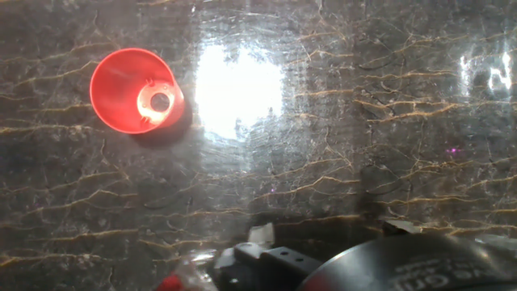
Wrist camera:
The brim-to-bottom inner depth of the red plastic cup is 9.1 cm.
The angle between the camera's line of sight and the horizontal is 89°.
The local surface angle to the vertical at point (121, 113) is 6°.
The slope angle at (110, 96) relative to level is 85°.
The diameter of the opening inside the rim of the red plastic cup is 6.7 cm.
